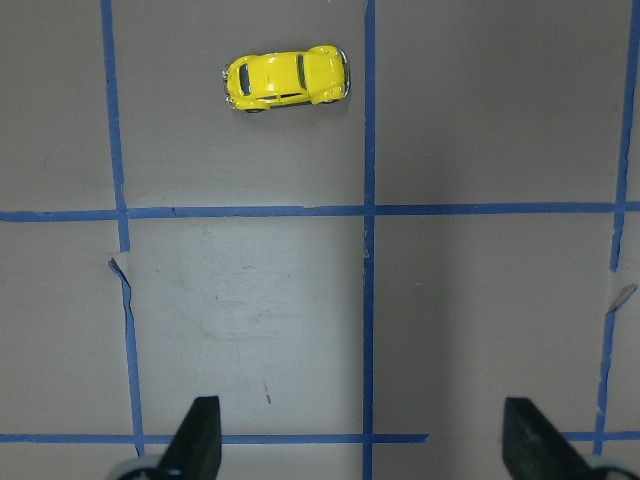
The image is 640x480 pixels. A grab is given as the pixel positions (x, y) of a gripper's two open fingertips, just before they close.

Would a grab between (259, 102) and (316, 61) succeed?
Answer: No

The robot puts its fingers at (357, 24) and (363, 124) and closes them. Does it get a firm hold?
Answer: No

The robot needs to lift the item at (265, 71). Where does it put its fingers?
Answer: [[283, 45], [291, 117]]

